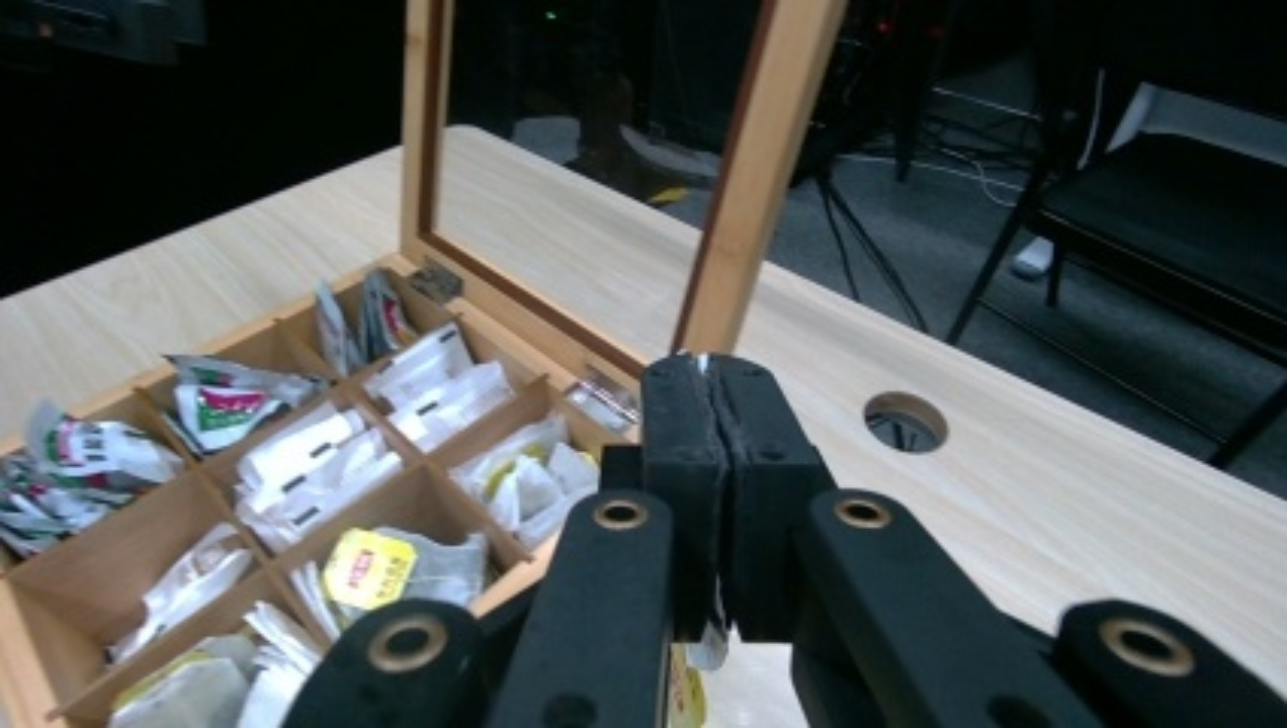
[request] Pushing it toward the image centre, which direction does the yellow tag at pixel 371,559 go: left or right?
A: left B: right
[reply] B
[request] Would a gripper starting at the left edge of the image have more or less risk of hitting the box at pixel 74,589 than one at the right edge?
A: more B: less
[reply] A
